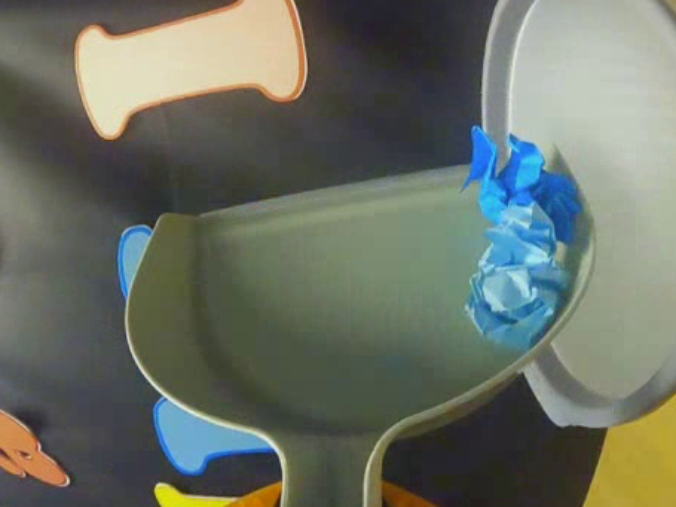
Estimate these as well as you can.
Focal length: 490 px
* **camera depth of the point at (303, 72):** 48.9 cm
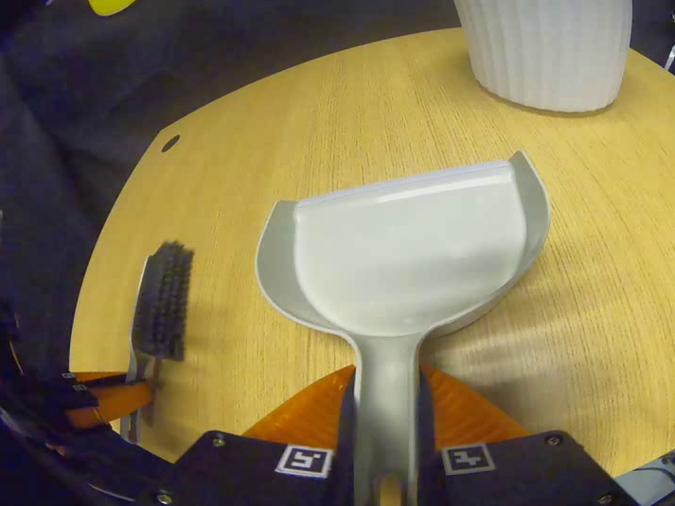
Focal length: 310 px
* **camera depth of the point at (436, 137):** 25.8 cm
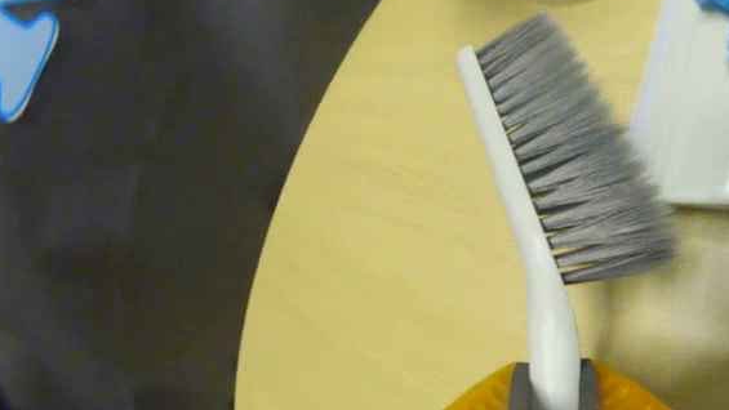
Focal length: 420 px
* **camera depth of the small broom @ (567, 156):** 13.5 cm
